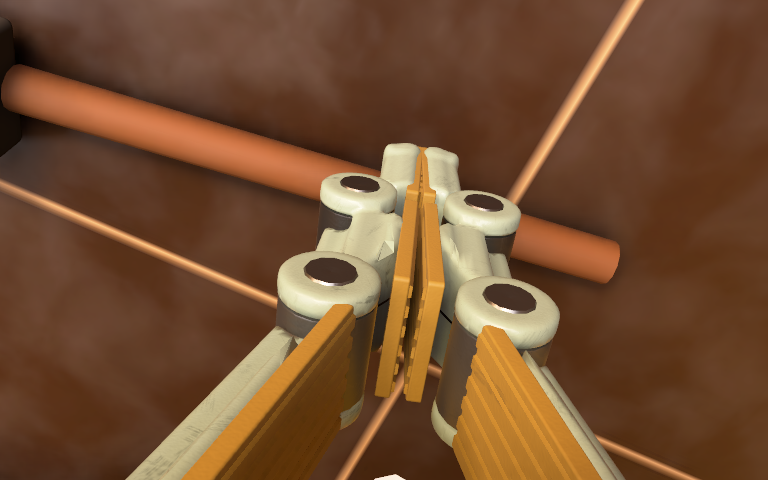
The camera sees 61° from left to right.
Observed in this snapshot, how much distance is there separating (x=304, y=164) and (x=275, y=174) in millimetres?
12

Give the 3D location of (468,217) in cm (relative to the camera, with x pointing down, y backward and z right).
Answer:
(-0.6, -16.8, 2.2)

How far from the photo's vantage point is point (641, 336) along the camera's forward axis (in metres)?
0.285

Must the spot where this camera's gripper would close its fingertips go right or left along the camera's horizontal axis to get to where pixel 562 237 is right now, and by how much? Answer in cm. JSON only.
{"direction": "right", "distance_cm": 6.0}

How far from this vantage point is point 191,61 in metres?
0.245

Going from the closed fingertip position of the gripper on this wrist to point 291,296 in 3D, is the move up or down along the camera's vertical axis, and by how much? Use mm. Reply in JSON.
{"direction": "down", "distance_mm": 19}

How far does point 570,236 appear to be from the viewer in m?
0.252

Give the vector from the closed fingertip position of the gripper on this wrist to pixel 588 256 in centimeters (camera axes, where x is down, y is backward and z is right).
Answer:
(1.4, -4.6, 7.0)

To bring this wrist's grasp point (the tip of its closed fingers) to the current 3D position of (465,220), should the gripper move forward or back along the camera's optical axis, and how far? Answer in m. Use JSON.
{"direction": "back", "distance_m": 0.037}

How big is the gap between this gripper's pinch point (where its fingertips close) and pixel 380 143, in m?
0.059

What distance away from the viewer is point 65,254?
11.23 inches

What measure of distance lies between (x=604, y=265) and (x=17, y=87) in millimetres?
230

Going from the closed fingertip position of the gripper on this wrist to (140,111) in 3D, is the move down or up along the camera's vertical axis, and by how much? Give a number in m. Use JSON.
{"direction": "up", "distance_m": 0.040}

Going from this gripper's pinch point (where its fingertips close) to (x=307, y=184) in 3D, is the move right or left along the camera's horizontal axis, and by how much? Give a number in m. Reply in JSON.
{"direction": "left", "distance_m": 0.038}

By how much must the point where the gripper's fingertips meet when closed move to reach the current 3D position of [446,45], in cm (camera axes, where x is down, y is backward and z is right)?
(-6.3, -3.2, 1.3)

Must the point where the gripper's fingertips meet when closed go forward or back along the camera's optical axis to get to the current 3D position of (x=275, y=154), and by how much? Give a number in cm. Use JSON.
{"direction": "forward", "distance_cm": 3.8}

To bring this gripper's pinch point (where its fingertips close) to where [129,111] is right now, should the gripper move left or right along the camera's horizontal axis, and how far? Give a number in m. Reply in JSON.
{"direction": "left", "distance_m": 0.104}

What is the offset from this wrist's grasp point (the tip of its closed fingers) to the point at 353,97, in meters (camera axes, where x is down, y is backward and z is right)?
(-0.046, -0.042, -0.021)

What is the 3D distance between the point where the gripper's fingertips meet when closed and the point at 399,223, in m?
0.047
